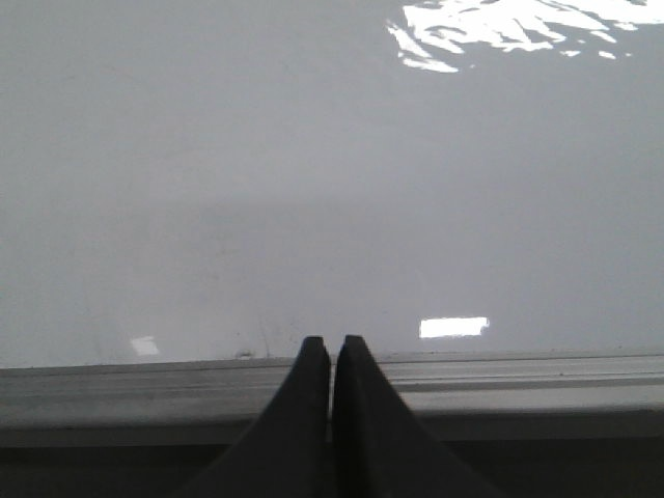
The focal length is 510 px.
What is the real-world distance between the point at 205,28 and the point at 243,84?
0.094 ft

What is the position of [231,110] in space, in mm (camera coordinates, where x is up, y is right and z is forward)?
(49, -42, 213)

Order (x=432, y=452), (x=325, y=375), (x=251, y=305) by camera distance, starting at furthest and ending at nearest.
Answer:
1. (x=251, y=305)
2. (x=325, y=375)
3. (x=432, y=452)

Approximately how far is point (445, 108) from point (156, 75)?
0.121 meters

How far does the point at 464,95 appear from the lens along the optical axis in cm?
21.4

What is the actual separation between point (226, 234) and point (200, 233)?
1.0 centimetres

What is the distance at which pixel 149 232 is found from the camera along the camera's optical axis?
8.12 inches

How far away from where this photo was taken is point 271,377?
199 millimetres

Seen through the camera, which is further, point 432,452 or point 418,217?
point 418,217

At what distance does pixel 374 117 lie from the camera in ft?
0.696

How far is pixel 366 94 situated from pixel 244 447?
168 millimetres

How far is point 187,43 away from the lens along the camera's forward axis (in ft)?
0.706

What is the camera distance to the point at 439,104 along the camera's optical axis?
213mm

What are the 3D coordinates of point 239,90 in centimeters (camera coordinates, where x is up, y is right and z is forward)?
(5.7, -3.9, 21.4)

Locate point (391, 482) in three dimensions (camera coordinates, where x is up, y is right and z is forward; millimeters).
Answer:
(-31, 7, 64)

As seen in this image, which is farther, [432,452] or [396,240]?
[396,240]

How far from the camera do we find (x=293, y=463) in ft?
0.222

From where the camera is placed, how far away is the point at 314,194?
0.208 meters

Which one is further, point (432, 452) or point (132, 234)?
point (132, 234)

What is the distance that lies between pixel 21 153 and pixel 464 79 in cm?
18.4

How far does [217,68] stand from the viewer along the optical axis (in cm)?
21.4

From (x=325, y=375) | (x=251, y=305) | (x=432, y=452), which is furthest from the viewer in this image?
(x=251, y=305)

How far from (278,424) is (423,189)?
5.73 inches
